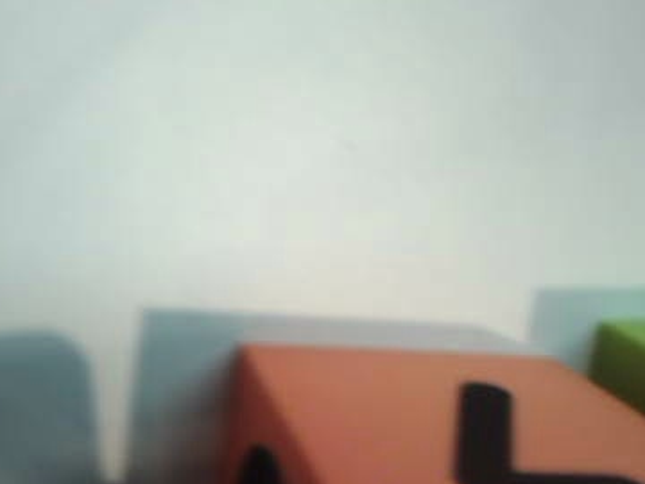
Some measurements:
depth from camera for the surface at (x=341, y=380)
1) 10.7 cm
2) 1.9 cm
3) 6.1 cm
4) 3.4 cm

1) 10.7 cm

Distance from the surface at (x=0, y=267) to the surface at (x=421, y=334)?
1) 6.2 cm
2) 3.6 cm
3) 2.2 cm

1) 6.2 cm

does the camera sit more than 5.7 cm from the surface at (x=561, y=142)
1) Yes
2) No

1) Yes

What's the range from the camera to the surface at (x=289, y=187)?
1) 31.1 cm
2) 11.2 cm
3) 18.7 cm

2) 11.2 cm

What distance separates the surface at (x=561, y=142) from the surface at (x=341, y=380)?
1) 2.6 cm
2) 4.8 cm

2) 4.8 cm

